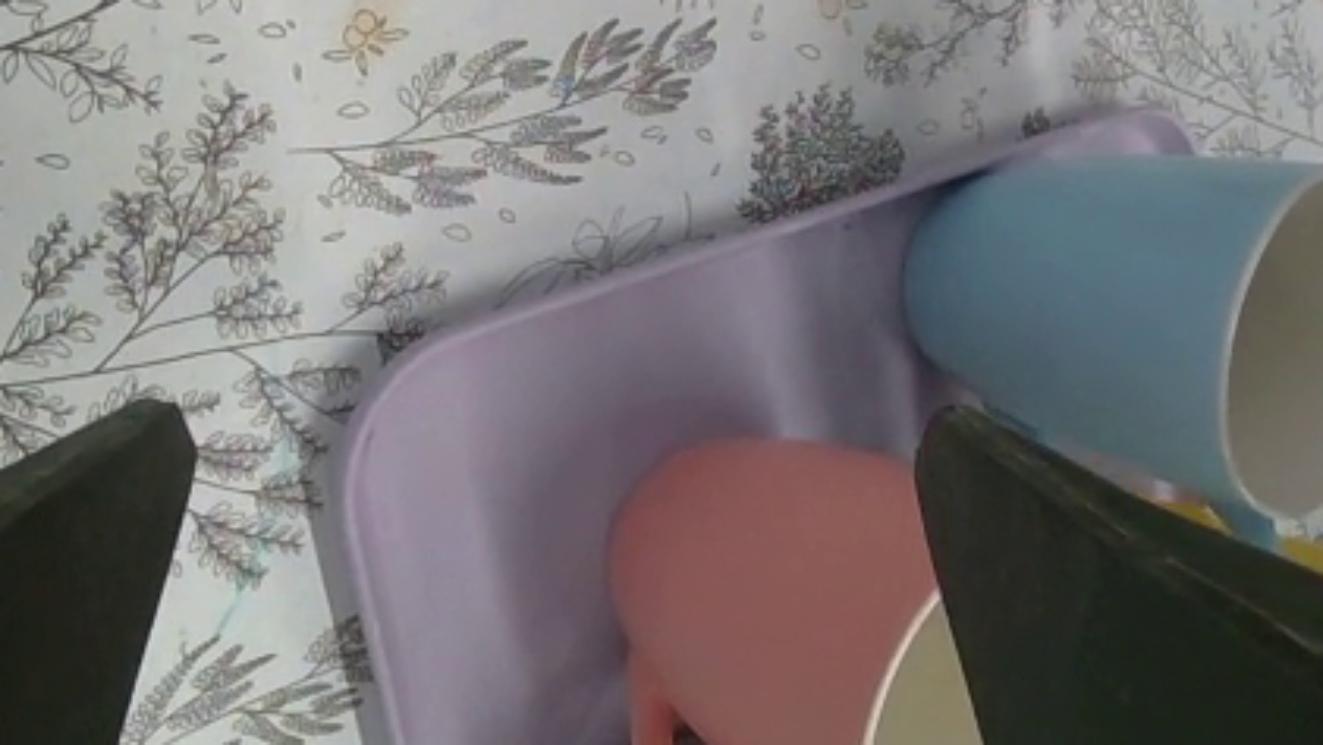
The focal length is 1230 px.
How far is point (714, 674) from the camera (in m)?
0.26
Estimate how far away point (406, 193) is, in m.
0.27
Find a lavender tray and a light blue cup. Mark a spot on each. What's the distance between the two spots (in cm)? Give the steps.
Lavender tray: pixel (498, 447), depth ≈ 28.7 cm
Light blue cup: pixel (1183, 315), depth ≈ 26.5 cm
Gap across the image ≈ 15.4 cm
Depth gap = 28.7 − 26.5 = 2.2 cm
Total distance = √(gap across the image² + depth gap²) = √(15.4² + 2.2²) = 15.6 cm
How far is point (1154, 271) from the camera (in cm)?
27.3
